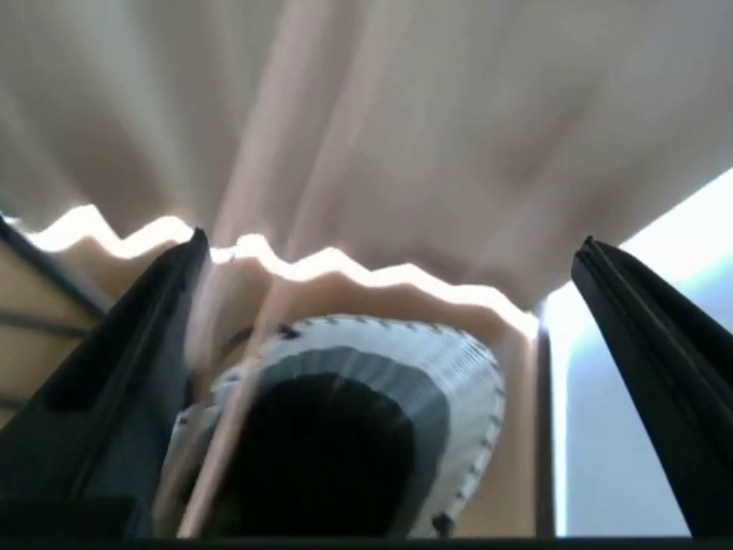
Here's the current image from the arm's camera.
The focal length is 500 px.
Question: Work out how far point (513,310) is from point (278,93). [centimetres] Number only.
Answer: 72.7

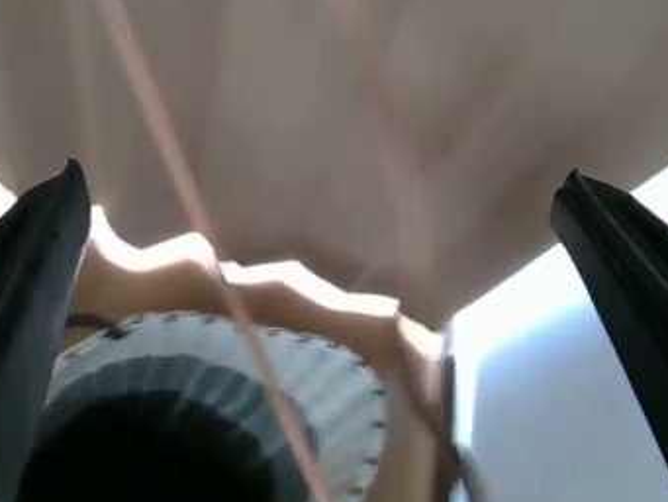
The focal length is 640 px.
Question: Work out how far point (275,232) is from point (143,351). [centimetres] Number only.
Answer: 39.2

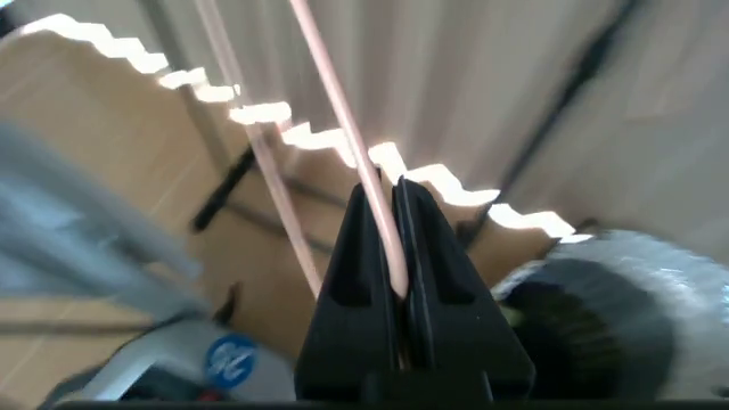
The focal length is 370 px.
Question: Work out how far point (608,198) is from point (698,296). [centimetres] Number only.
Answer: 32.4

